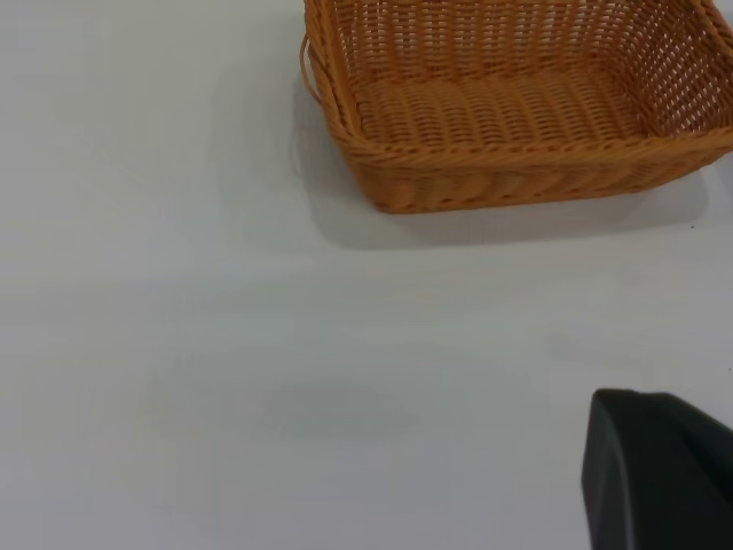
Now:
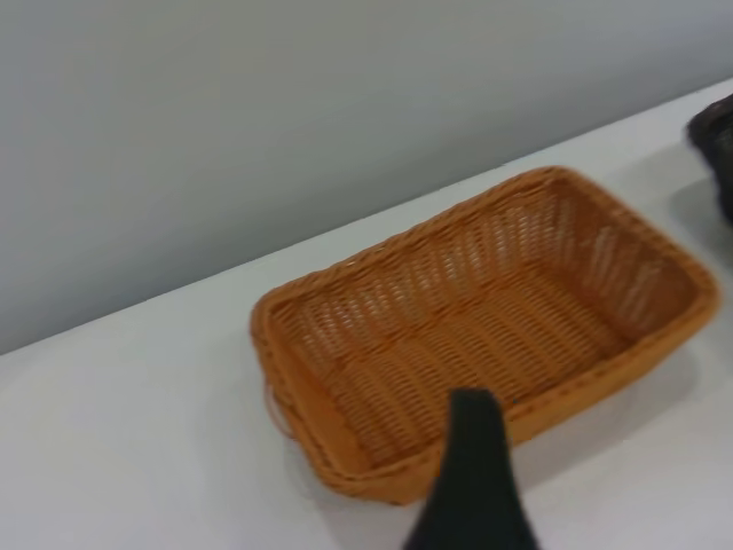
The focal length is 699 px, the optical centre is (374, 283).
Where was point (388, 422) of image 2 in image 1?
[401, 141]
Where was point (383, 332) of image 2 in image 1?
[427, 63]
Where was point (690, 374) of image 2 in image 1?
[699, 205]
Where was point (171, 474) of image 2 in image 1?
[178, 109]
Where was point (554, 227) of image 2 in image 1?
[637, 26]
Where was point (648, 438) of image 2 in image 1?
[635, 241]
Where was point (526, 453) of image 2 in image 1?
[518, 213]
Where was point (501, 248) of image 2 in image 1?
[576, 25]
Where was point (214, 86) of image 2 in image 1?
out of view
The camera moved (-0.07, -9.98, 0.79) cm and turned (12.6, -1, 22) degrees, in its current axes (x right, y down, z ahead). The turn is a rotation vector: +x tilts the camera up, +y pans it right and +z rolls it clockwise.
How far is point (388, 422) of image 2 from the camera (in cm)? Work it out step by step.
Match in image 1: (401, 141)
Lens distortion: small
Corrected for the turn = (401, 141) rotated by (-12.6, 1, -22) degrees = (387, 291)
Shift in y = 291 - 422 = -131 px
Pixels from centre = 291 - 283 = 8 px
Depth = (focal length * move down - pixels from centre * move ahead) / shift = (699 * (-9.98) - 8 * 0.79) / (-131) = (-6976.02 - 6.32) / (-131) = -6982.34 / (-131) = 53.3 cm
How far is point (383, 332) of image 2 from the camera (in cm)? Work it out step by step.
Match in image 1: (427, 63)
Lens distortion: small
Corrected for the turn = (427, 63) rotated by (-12.6, 1, -22) degrees = (382, 214)
Shift in y = 214 - 332 = -118 px
Pixels from centre = 214 - 283 = -69 px
Depth = (focal length * move down - pixels from centre * move ahead) / shift = (699 * (-9.98) - (-69) * 0.79) / (-118) = (-6976.02 - (-54.51)) / (-118) = -6921.51 / (-118) = 58.7 cm
